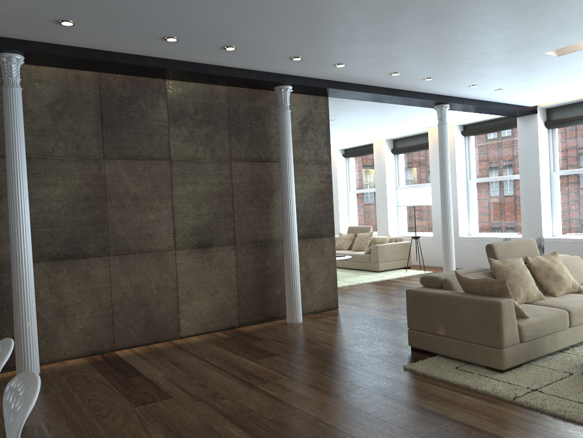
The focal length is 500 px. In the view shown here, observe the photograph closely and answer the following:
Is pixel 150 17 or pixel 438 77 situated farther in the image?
pixel 438 77

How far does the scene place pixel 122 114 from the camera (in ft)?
17.6

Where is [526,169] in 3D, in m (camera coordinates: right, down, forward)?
(4.28, -0.90, 9.21)

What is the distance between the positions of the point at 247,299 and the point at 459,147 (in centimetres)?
645

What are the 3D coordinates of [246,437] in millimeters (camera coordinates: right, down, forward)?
(-274, 1335, 3094)

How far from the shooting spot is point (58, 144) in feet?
16.4

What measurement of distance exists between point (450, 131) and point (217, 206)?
646 centimetres

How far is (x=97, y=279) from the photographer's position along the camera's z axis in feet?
17.0

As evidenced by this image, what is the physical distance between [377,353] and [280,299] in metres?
1.96

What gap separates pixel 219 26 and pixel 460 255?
7.78m

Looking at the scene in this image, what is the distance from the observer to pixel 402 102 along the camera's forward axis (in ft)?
24.4

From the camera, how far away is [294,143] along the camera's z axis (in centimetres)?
658

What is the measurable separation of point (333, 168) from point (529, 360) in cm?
1004

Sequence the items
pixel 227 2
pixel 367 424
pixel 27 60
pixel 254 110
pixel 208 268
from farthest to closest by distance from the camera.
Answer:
pixel 254 110 → pixel 208 268 → pixel 27 60 → pixel 227 2 → pixel 367 424

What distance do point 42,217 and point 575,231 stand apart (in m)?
8.40

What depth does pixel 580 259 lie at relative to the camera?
5830 millimetres

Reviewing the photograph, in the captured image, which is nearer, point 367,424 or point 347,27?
point 367,424

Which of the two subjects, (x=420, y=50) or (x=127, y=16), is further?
(x=420, y=50)

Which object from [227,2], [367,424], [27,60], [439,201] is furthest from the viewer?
[439,201]

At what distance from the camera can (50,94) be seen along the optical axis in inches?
196

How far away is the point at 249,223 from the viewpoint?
6185mm

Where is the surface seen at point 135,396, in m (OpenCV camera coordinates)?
(-1.20, 1.37, 3.90)

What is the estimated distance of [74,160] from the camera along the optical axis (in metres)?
5.08
